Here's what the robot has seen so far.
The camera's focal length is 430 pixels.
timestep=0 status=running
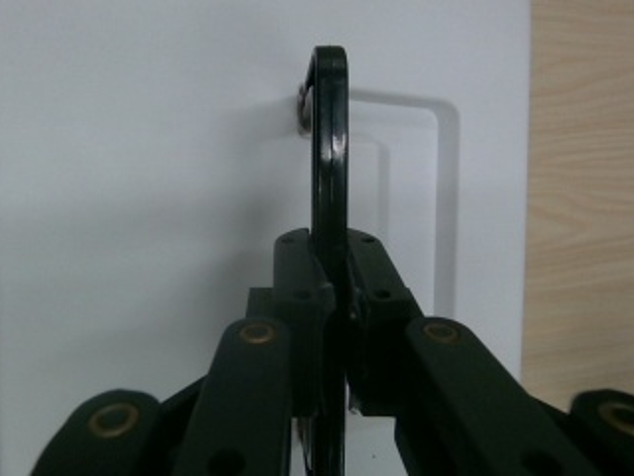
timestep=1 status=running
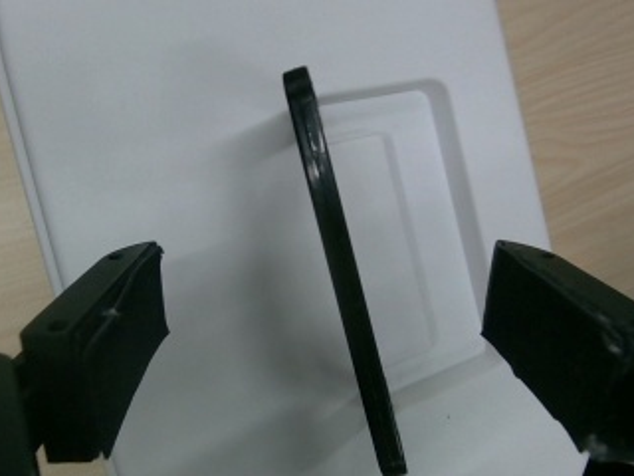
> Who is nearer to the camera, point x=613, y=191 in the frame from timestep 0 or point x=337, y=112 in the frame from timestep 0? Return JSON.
{"answer": "point x=337, y=112 in the frame from timestep 0"}
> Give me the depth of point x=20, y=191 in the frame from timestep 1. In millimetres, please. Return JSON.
{"answer_mm": 226}
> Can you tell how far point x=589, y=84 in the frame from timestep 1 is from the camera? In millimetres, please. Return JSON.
{"answer_mm": 391}
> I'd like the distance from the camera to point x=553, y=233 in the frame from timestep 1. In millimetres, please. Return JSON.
{"answer_mm": 375}
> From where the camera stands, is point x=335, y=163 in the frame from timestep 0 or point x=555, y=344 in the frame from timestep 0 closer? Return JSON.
{"answer": "point x=335, y=163 in the frame from timestep 0"}
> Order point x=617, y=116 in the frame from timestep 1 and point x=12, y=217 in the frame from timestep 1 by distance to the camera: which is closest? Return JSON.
{"answer": "point x=12, y=217 in the frame from timestep 1"}
